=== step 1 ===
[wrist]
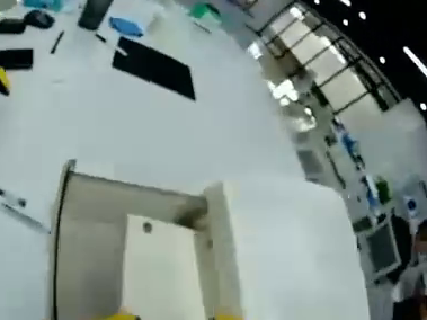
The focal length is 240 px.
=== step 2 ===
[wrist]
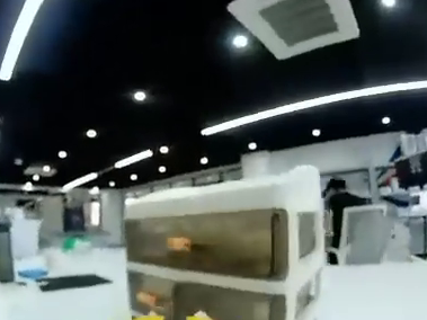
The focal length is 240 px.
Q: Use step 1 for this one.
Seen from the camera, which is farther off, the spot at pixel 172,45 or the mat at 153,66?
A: spot at pixel 172,45
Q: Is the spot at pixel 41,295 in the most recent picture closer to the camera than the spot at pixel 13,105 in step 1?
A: No.
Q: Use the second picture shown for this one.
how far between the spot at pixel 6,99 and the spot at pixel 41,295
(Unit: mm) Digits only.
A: 3392
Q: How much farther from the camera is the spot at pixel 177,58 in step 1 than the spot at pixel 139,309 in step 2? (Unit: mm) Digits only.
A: 525
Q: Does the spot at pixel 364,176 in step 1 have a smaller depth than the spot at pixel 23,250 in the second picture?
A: No.
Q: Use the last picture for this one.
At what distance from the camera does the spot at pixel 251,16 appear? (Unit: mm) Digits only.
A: 1725
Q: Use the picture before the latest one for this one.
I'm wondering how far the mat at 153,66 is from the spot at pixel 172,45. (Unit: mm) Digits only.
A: 232
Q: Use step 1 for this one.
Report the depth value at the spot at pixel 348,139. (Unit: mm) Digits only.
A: 2838
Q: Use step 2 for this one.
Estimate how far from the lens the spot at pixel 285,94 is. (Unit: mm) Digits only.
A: 3523
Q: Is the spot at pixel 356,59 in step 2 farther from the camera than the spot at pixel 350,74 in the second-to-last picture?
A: No.
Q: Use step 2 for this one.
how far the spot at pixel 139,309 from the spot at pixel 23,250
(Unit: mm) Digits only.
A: 1271
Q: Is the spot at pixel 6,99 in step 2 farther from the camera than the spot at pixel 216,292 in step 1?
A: Yes.
